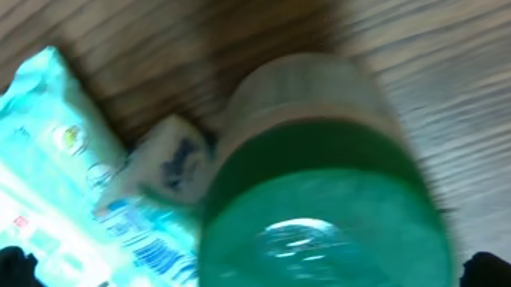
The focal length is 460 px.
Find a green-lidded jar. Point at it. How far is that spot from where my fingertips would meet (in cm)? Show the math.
Where the fingertips would meet: at (259, 275), depth ≈ 9.5 cm
Green-lidded jar: at (325, 257), depth ≈ 11.0 cm
Forward = object depth - fingertip depth = 11.0 - 9.5 = 1.5 cm
Right of the fingertips ≈ 1.6 cm
Down from the fingertips ≈ 0.1 cm
Total distance = sqrt(forward^2 + right^2 + down^2) = sqrt(1.5^2 + 1.6^2 + 0.1^2) = 2.2 cm
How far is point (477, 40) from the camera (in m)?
0.17
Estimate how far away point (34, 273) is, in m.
0.20
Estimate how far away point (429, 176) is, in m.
0.20
